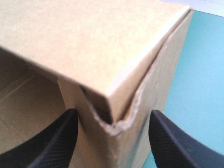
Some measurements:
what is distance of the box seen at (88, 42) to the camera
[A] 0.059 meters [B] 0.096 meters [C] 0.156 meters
B

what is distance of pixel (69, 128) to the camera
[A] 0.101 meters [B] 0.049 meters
A

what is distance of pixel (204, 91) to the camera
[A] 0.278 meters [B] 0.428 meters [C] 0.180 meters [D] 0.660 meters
A

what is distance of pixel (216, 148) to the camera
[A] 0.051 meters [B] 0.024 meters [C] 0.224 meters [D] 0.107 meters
C

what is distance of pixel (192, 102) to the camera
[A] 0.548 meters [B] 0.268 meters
B

